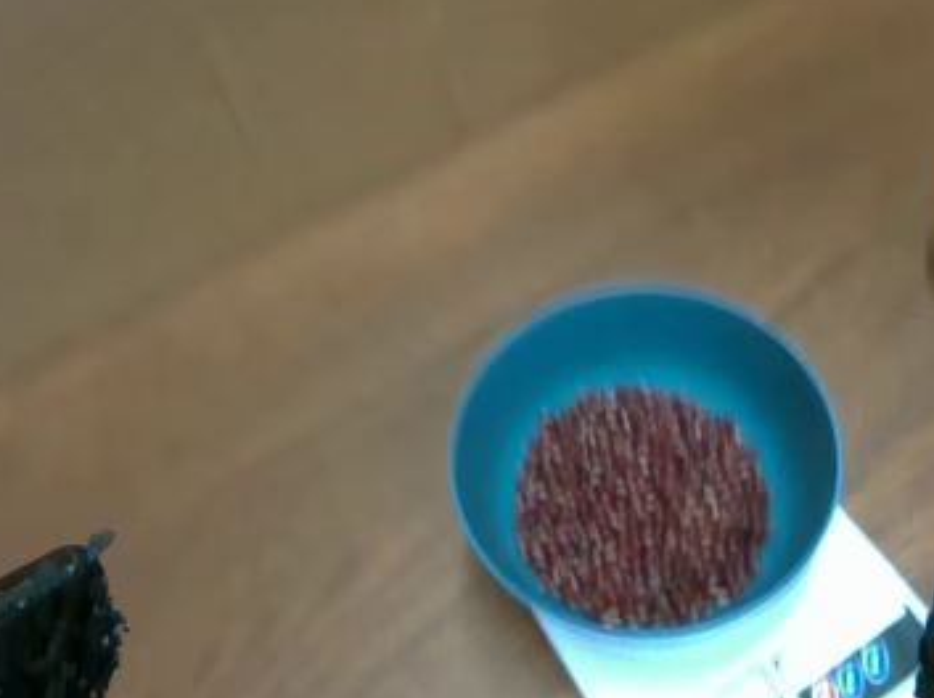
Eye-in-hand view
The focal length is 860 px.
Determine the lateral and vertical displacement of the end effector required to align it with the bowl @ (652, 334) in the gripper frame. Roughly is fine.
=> Right 6cm; down 14cm.
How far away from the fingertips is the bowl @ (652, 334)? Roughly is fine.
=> 35cm.
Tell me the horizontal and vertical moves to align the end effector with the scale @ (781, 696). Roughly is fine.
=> Right 11cm; down 25cm.
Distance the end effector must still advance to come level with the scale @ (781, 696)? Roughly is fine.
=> 19cm.
